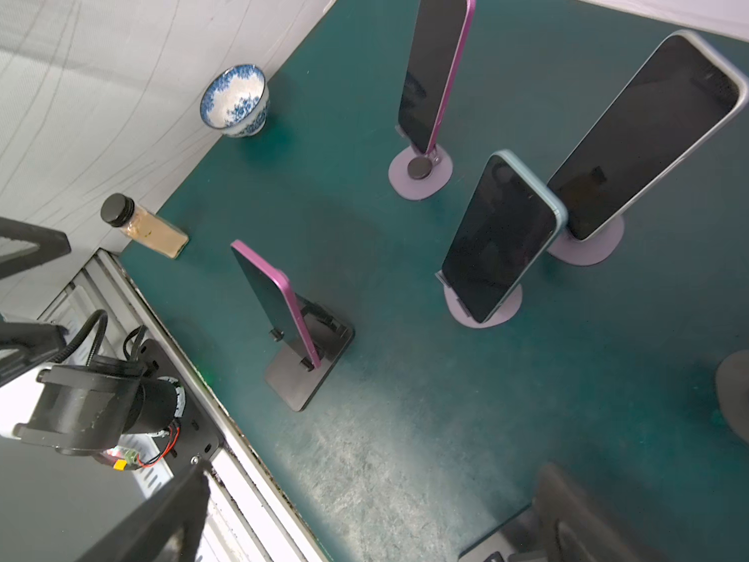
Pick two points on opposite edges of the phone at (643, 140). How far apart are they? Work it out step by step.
Real span: about 7.0 cm
Opposite edges: (609, 106), (672, 169)
Apparent span = sqrt((672 - 609)^2 + (169 - 106)^2) = 89 px
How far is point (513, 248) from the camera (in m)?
0.259
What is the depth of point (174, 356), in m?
0.473
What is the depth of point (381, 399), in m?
0.385
